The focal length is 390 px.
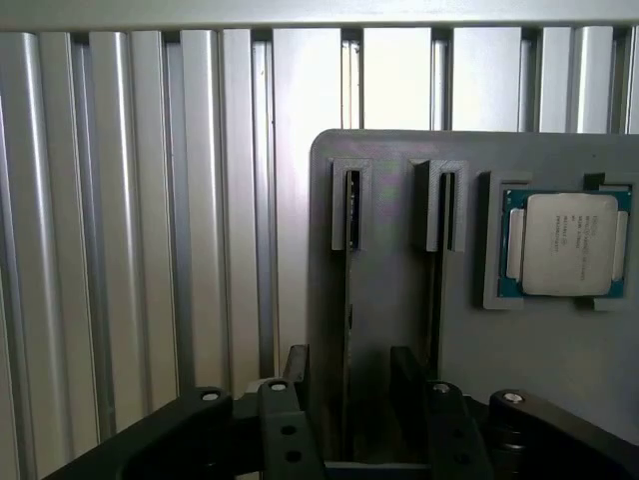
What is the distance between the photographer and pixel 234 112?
175 millimetres

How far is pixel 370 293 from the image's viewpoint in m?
0.174

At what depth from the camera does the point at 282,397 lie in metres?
0.100

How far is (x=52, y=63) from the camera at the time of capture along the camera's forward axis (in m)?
0.173

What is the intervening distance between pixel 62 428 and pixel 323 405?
0.128 meters

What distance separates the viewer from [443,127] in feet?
0.581

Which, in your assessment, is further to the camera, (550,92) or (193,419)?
(550,92)

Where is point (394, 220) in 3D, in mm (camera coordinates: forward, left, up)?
(171, -33, 10)

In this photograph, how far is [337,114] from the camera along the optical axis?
17.4cm

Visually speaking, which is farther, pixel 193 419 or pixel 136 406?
pixel 136 406

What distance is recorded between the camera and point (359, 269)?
173 millimetres

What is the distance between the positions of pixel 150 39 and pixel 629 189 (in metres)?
0.214

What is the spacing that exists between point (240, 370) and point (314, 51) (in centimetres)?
14.9

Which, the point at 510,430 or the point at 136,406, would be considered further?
the point at 136,406

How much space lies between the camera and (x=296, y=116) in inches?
6.85

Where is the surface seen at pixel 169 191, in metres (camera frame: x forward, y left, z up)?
(0.179, 0.068, 0.024)

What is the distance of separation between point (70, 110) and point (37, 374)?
0.125 meters
